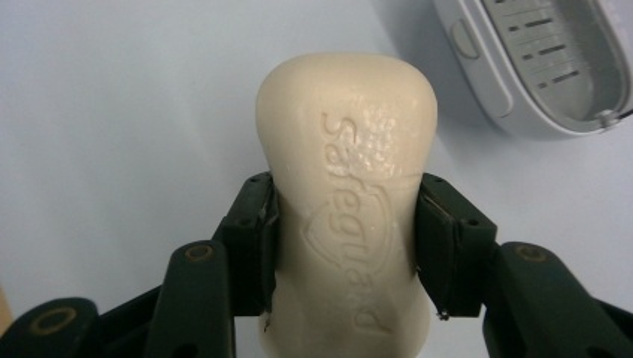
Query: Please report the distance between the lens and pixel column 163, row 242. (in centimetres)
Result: 17.2 centimetres.
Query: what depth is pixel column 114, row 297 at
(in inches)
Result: 6.6 inches.
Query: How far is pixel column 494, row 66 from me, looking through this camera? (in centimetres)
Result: 14.7 centimetres.
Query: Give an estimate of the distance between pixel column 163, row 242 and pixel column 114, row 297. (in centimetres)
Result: 3.6 centimetres.
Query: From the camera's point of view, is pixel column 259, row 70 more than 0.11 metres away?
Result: Yes.
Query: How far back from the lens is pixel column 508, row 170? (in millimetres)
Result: 197 millimetres.
